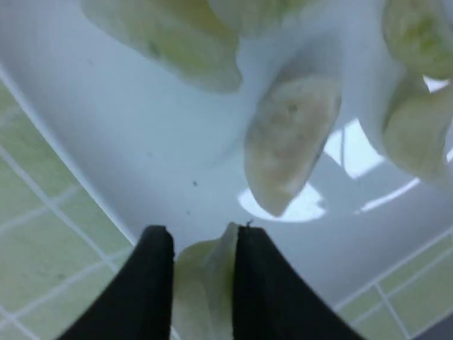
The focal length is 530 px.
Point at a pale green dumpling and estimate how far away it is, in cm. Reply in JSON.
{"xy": [424, 43], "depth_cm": 21.9}
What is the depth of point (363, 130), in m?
0.235
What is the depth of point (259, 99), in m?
0.216
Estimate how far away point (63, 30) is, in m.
0.184
